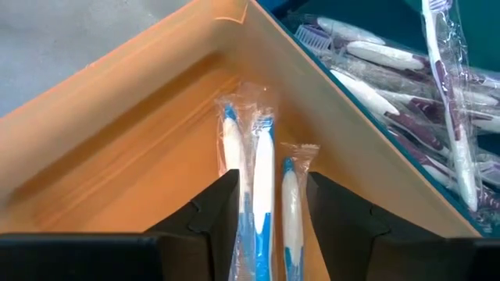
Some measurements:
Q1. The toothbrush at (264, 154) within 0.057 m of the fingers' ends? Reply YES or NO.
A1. YES

